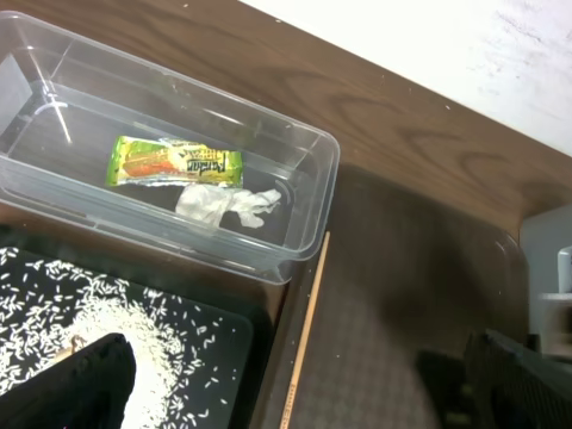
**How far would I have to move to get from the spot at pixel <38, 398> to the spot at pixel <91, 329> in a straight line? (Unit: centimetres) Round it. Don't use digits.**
Thirty-two centimetres.

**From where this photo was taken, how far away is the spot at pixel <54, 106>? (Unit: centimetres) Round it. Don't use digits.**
Forty-one centimetres.

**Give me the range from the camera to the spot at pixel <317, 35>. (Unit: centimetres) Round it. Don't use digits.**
Fifty-six centimetres.

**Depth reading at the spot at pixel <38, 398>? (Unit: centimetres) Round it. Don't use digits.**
Seven centimetres.

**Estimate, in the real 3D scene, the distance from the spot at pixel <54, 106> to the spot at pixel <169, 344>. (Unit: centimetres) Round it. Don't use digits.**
Twenty-eight centimetres.

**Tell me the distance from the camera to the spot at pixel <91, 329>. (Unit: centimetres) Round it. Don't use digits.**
Thirty-five centimetres.

